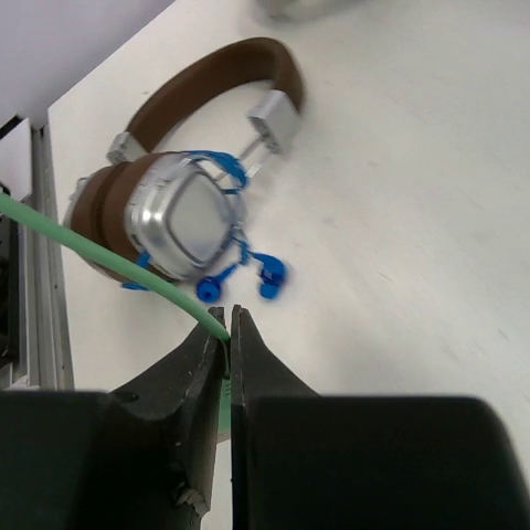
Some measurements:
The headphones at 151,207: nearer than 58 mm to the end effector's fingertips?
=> No.
